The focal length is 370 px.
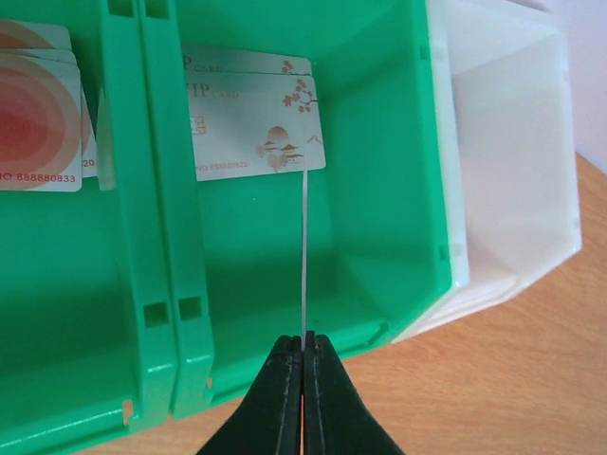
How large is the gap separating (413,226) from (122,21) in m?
0.137

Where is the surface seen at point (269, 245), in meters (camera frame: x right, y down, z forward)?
(-0.017, 0.012, 0.207)

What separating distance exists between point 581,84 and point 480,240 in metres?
0.153

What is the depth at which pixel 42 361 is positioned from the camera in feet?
0.511

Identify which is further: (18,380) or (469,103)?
(469,103)

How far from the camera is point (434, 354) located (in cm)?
27.6

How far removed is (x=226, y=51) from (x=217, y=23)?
2.2cm

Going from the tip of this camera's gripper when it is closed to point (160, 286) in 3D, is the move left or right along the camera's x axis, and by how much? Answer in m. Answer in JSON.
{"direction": "left", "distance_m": 0.041}

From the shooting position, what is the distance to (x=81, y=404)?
130 millimetres

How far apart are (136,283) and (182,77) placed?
62mm

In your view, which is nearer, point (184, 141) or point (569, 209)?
point (184, 141)

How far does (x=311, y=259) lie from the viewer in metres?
0.219

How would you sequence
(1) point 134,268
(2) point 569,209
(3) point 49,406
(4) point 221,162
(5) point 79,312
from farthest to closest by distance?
(2) point 569,209
(4) point 221,162
(5) point 79,312
(3) point 49,406
(1) point 134,268

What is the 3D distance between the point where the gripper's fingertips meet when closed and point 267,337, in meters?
0.083

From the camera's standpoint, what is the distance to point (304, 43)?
7.86 inches

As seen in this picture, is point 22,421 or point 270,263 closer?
point 22,421

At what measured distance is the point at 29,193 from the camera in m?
0.155

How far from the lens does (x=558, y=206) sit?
0.747 ft

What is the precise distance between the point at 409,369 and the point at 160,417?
0.590ft

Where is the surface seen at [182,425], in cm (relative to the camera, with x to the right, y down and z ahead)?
(-6.0, 10.2, 18.7)

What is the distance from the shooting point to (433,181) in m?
0.164

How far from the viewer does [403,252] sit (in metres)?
0.181

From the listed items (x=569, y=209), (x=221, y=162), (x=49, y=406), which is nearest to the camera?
(x=49, y=406)

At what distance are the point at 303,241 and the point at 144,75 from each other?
5.01 inches

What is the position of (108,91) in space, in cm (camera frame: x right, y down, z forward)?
(-5.4, -3.7, 10.3)

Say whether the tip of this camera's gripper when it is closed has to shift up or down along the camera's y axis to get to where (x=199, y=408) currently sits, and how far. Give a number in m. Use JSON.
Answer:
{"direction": "down", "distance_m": 0.042}

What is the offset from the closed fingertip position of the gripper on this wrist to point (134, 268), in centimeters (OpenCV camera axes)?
(-4.8, -2.1, 1.0)
